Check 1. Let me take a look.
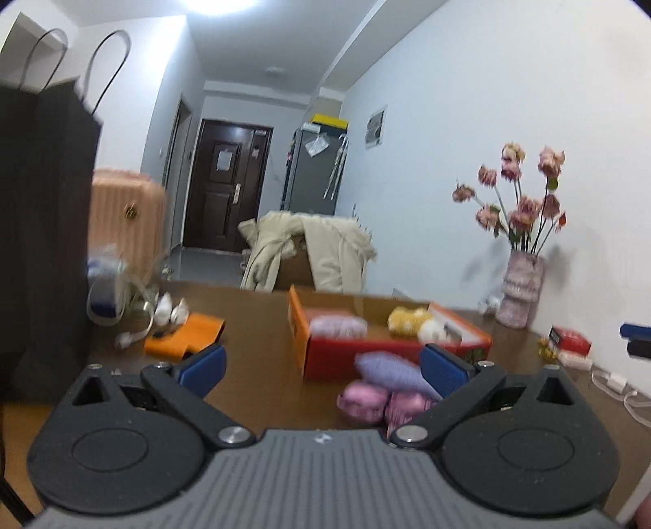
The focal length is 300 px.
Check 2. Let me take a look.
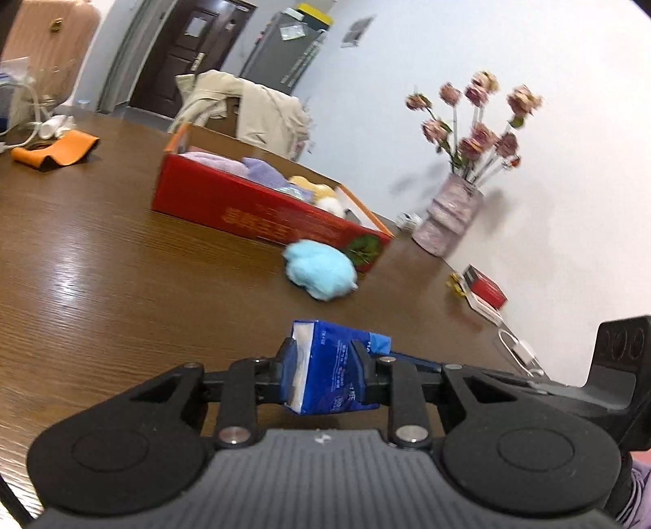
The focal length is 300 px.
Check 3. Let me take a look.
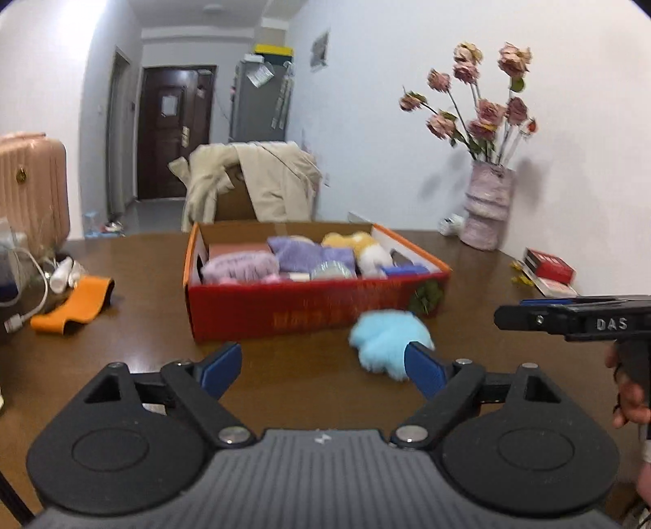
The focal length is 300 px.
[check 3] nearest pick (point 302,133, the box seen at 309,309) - the box seen at 309,309
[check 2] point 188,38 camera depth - 3.08 m
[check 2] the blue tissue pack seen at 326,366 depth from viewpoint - 0.15 m
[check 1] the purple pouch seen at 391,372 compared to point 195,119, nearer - the purple pouch seen at 391,372
